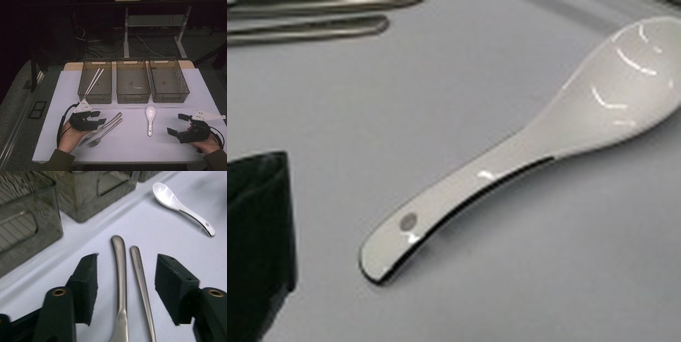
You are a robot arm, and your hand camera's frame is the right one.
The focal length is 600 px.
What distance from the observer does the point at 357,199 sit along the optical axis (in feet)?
0.706

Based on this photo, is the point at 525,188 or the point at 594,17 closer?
the point at 525,188

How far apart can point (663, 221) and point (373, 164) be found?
106 mm

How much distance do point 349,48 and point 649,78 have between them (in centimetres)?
14.3

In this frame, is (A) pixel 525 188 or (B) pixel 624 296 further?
(A) pixel 525 188

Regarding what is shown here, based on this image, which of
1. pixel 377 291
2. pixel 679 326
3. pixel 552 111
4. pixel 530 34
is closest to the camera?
pixel 679 326

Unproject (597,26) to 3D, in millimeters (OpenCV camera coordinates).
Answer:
(60, -61, 244)

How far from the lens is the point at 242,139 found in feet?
0.840

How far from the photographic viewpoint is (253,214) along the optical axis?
0.080m

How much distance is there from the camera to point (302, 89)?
268 millimetres

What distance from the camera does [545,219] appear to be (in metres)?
0.188

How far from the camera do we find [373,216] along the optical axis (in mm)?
208

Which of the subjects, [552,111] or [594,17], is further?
[594,17]

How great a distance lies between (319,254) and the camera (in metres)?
0.203

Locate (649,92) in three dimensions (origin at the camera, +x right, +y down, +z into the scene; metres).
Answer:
(0.068, -0.027, 0.201)

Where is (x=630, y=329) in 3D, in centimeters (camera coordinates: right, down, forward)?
(4.7, 4.2, 15.7)

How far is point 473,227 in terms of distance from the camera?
193 mm

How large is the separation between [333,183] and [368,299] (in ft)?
0.178

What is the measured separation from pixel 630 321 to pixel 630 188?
0.045 meters

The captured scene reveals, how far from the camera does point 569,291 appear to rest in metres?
0.169

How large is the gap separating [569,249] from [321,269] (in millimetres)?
79

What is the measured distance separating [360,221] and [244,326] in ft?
0.415

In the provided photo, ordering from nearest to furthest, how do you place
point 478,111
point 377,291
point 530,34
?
point 377,291, point 478,111, point 530,34
